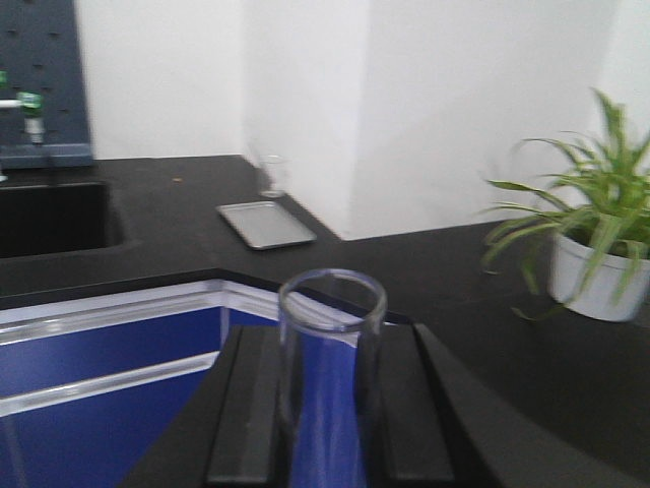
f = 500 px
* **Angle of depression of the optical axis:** 25°
